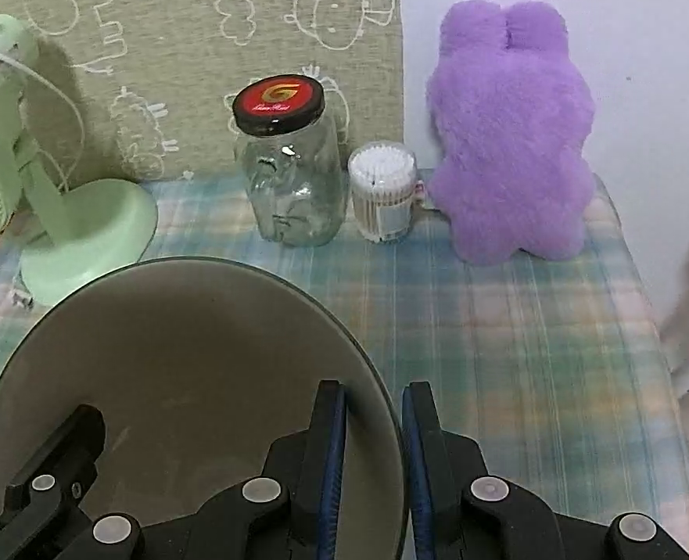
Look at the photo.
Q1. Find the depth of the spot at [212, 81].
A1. approx. 43.0 cm

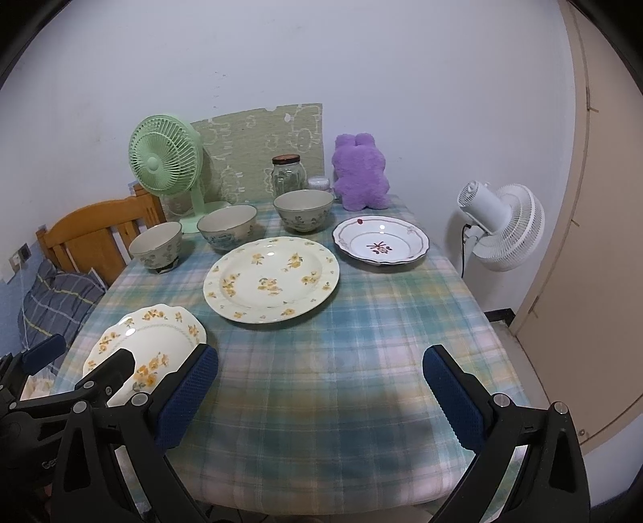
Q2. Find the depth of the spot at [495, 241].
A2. approx. 57.3 cm

